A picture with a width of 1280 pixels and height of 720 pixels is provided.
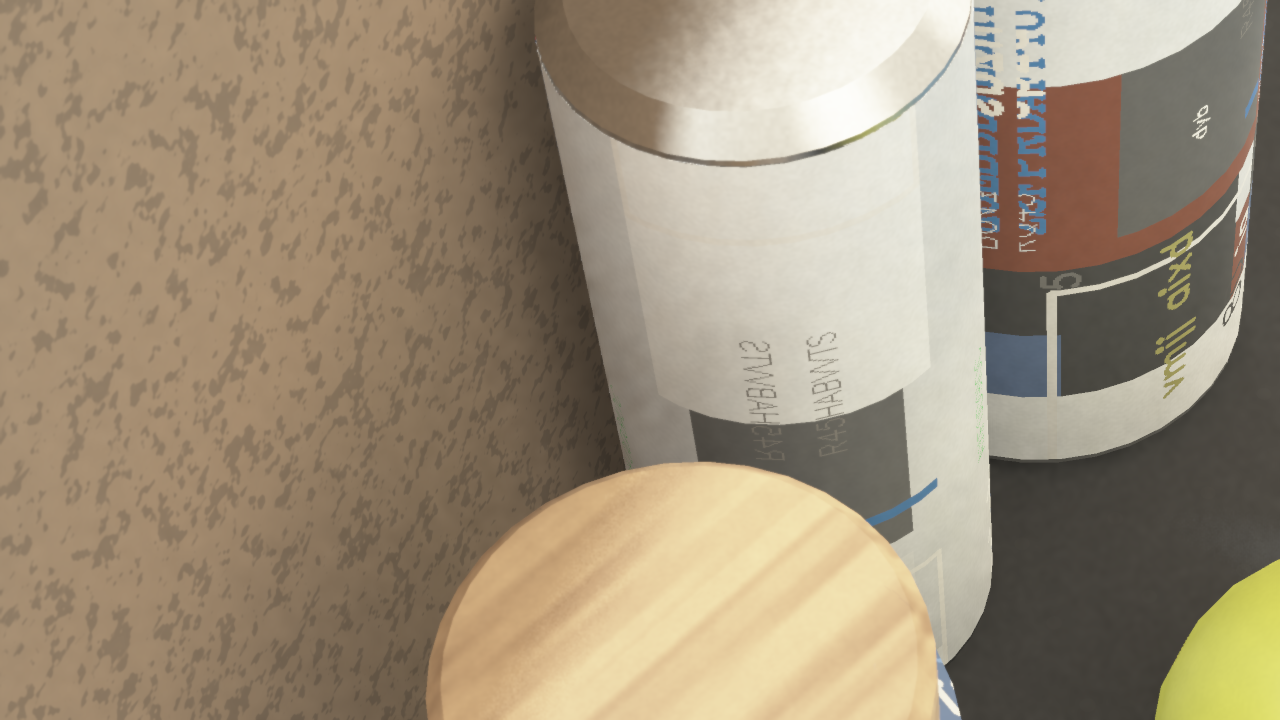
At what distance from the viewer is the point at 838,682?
30.5 centimetres

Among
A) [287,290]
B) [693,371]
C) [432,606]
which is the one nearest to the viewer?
[287,290]

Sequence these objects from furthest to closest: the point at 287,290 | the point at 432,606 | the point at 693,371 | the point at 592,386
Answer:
the point at 592,386 → the point at 432,606 → the point at 693,371 → the point at 287,290

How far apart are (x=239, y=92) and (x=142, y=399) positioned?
3.4 centimetres

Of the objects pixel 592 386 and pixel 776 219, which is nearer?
pixel 776 219

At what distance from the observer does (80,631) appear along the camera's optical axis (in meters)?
0.302

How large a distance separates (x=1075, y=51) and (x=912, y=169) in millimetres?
48

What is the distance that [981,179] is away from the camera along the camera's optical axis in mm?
392

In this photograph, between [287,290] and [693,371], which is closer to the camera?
[287,290]

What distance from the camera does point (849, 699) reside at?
11.95 inches

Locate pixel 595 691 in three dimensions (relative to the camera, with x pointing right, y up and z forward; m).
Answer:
(-0.005, -0.036, 0.308)

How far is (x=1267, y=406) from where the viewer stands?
0.450 metres

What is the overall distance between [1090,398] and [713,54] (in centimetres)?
12.7

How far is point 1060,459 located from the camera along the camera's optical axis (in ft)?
1.453

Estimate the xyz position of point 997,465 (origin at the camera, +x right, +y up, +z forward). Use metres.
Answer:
(0.057, -0.017, 0.449)

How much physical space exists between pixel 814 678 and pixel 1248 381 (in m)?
0.171

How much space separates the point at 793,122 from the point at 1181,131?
0.296ft

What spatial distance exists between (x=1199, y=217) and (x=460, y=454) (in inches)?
4.54

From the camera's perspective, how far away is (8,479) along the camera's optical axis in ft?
0.920

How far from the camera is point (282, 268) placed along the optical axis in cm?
31.8

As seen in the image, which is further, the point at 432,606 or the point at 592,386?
the point at 592,386

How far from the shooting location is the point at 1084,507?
1.452 ft

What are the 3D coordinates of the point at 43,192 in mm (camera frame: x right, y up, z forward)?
(-58, 16, 271)
